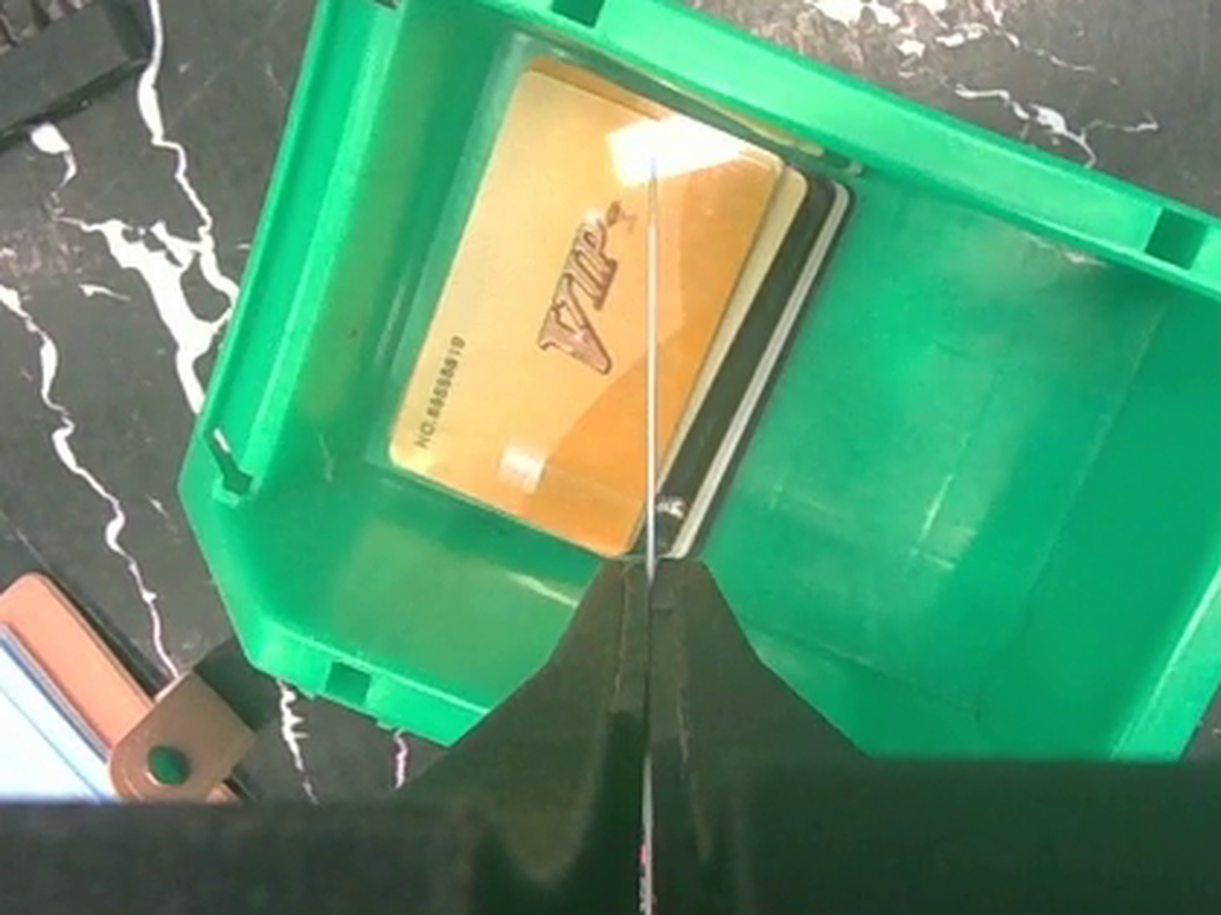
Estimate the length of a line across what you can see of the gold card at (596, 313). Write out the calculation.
Actual size ≈ 5.3 cm
Opposite edges: (458, 254), (704, 360)
Size in pixels = √((704 - 458)² + (360 - 254)²) = 268 px
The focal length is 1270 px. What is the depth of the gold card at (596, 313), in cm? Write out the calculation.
Depth = focal length · actual size / size in pixels = 1270 · 5.3 / 268 = 25.1 cm
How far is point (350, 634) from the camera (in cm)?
21.0
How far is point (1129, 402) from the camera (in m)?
0.25
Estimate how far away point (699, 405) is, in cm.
25.5
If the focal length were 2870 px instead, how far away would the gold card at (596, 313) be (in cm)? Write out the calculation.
Depth = focal length · actual size / size in pixels = 2870 · 5.3 / 268 = 56.8 cm
